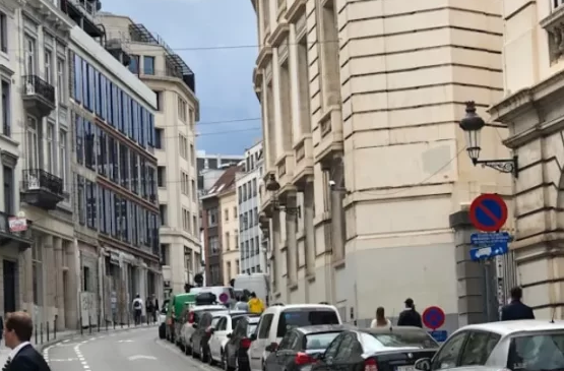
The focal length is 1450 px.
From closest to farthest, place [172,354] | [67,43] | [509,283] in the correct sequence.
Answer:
1. [509,283]
2. [172,354]
3. [67,43]

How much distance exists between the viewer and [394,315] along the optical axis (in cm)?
3546

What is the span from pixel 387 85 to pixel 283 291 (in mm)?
17340

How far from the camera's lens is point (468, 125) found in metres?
23.6

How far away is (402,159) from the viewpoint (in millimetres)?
35315

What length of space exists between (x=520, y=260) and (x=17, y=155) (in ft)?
140

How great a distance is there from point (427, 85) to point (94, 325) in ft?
154

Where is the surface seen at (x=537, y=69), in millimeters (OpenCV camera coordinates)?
(4231, -1918, 24391)

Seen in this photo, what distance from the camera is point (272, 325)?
1237 inches

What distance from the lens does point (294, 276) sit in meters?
48.9

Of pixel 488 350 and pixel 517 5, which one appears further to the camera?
pixel 517 5

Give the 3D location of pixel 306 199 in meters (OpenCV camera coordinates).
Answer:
(0.76, 0.45, 45.63)

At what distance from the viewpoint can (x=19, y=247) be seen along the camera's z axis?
64.7 metres

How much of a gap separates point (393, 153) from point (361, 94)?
5.60 feet

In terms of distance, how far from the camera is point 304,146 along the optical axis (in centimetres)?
4517

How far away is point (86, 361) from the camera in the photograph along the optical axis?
142 ft

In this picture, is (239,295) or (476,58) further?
(239,295)

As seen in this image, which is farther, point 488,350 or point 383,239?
point 383,239

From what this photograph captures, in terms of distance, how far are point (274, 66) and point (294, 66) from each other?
4.12 meters

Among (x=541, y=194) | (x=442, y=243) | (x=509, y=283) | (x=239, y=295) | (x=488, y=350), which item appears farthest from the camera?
(x=239, y=295)

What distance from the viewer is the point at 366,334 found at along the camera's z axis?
2253cm

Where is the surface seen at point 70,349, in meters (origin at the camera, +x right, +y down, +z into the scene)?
(-7.65, 5.92, 52.04)

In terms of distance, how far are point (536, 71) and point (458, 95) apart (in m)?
10.8
